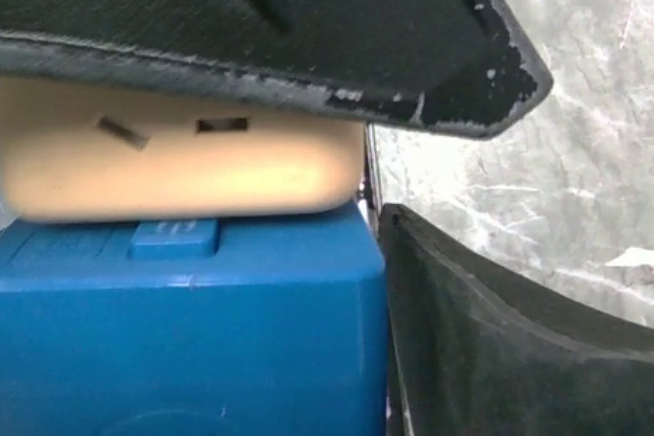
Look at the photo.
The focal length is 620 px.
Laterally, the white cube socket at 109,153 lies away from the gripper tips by 0.6 inches to the left.
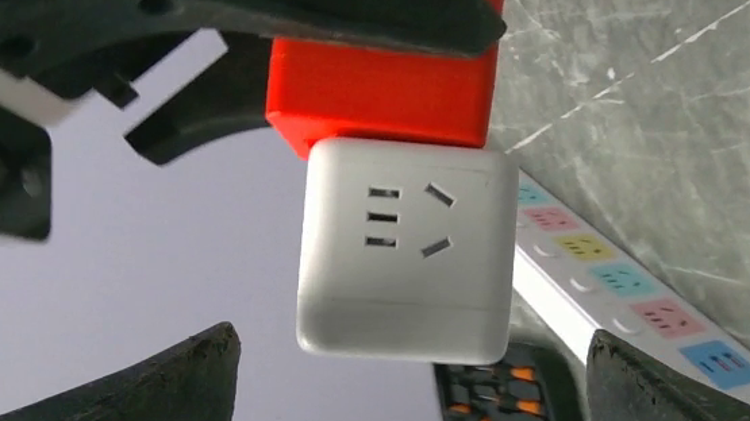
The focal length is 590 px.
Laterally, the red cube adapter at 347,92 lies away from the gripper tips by 0.7 inches to the left.
